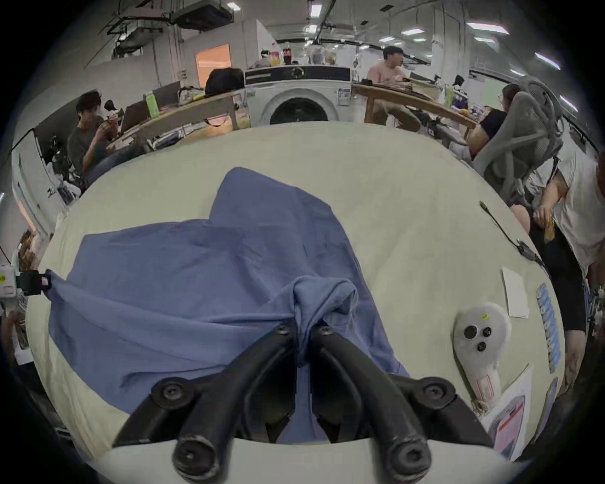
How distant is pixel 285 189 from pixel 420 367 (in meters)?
0.25

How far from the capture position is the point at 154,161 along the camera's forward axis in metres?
0.52

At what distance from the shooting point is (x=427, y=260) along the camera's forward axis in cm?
19.2

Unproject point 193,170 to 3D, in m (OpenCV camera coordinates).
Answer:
(-0.282, -0.185, 0.386)

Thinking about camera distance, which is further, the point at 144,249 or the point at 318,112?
the point at 318,112

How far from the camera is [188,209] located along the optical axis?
27.2cm

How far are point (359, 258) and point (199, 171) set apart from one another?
41.2cm

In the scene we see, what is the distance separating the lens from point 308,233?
0.669 feet

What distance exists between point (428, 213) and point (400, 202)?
0.05 m

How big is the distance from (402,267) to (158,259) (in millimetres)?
317

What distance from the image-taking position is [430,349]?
0.416 ft

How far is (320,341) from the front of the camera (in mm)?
77

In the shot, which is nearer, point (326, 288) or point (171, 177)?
point (326, 288)

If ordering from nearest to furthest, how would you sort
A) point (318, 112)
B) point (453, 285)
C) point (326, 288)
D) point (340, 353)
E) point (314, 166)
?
point (340, 353) → point (326, 288) → point (453, 285) → point (314, 166) → point (318, 112)

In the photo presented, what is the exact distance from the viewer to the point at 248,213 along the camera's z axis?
8.05 inches

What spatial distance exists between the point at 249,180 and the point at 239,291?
0.14 m

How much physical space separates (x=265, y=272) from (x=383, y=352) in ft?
0.43

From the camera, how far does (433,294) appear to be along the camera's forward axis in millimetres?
163

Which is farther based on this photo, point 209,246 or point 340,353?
point 209,246

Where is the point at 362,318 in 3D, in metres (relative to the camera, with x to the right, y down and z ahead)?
(0.054, 0.068, 0.146)

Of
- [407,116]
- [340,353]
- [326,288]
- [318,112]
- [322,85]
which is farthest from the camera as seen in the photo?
[407,116]

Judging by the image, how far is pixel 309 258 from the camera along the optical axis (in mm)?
183

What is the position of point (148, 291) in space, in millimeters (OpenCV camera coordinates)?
(-195, 62, 166)
